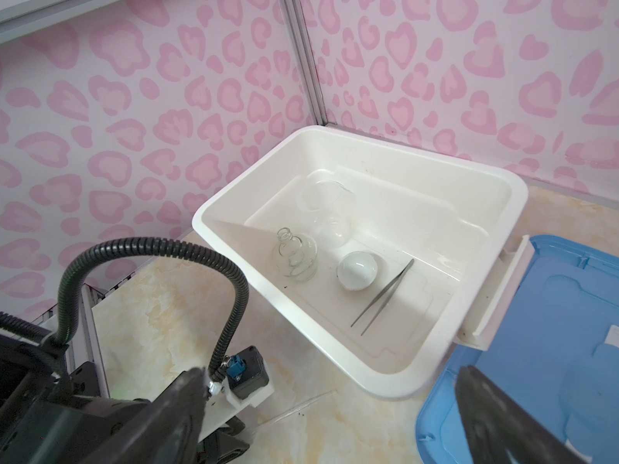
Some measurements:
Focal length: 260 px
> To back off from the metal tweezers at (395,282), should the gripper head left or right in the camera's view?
Left.
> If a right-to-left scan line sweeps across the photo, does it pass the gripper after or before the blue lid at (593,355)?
After.
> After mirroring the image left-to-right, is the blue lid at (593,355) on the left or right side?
Left.
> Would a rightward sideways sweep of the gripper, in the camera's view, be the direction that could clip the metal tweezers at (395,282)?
Yes.
